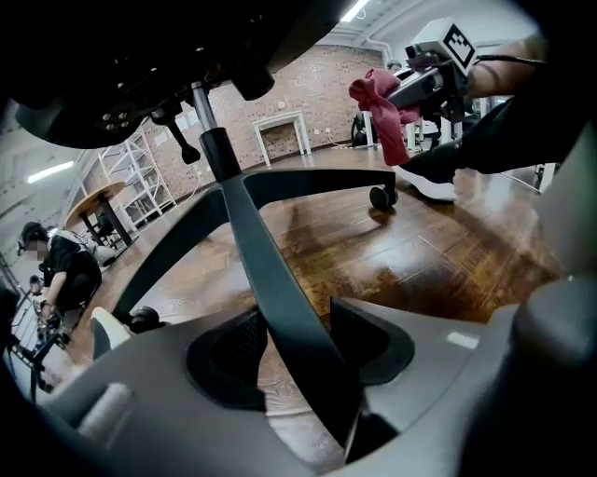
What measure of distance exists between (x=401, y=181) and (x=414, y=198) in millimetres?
168

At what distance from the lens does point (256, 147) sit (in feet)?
8.220

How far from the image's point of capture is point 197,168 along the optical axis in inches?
94.15

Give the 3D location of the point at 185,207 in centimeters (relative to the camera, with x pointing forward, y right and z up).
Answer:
(144.5, -140.7, 34.3)

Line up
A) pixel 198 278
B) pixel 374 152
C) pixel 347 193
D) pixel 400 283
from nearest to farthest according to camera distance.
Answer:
1. pixel 400 283
2. pixel 198 278
3. pixel 347 193
4. pixel 374 152

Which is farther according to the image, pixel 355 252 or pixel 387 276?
pixel 355 252

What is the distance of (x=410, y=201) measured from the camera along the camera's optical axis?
1.091ft

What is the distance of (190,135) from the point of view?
202.2 centimetres

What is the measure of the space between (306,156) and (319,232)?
2.237m

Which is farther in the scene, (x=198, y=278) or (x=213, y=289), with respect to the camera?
(x=198, y=278)

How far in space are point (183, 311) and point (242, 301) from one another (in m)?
0.149

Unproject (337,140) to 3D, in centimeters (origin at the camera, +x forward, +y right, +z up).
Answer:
(275.0, 84.4, 212.5)

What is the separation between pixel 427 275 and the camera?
0.546ft

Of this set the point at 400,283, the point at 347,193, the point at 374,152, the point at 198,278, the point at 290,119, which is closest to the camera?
the point at 400,283

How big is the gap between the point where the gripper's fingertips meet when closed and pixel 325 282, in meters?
0.112

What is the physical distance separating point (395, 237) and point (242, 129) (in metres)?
3.160

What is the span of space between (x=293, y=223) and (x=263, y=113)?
9.904 feet

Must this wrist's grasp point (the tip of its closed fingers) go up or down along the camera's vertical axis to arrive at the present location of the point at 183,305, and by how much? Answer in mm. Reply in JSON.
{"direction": "down", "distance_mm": 100}

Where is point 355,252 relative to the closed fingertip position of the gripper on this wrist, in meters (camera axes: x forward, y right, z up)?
(0.137, 0.095, 0.021)

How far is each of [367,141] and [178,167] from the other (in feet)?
11.621

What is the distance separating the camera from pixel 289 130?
2.493m

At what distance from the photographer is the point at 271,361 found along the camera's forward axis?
0.136 m

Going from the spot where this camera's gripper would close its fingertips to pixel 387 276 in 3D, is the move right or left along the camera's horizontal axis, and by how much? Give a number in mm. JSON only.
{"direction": "right", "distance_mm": 127}

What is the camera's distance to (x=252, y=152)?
2.526 metres

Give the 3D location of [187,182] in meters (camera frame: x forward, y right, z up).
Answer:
(2.471, -2.399, 1.144)

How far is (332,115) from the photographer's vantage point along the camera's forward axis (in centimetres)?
244.3

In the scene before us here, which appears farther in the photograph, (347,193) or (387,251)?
(347,193)
